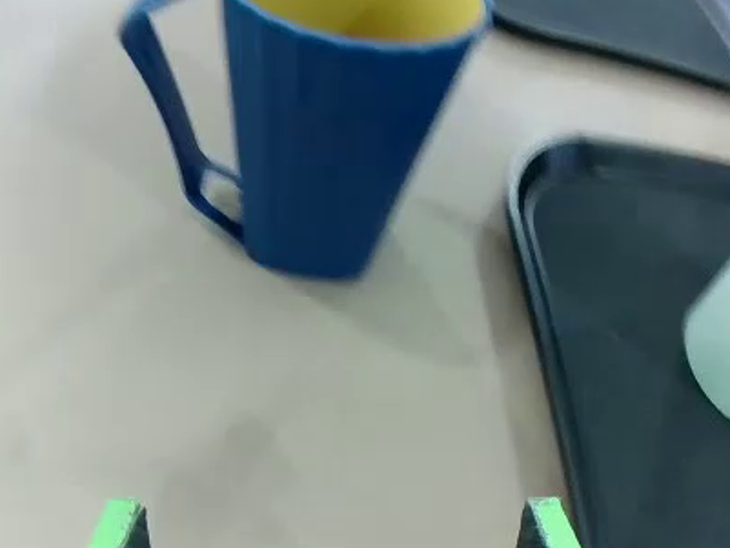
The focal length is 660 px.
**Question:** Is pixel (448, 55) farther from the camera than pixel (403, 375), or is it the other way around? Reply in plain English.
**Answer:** Of pixel (448, 55) and pixel (403, 375), the camera is farther from pixel (403, 375).

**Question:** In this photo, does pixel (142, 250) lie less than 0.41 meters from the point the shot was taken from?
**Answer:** Yes

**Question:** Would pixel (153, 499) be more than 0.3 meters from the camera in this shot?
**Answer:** No

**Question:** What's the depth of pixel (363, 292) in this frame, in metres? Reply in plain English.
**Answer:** In this image, the depth of pixel (363, 292) is roughly 0.260 meters.

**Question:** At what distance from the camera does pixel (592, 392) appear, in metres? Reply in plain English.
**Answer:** From where the picture was taken, pixel (592, 392) is about 0.249 meters away.

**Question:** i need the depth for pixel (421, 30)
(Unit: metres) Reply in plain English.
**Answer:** Looking through the camera, pixel (421, 30) is about 0.216 meters away.

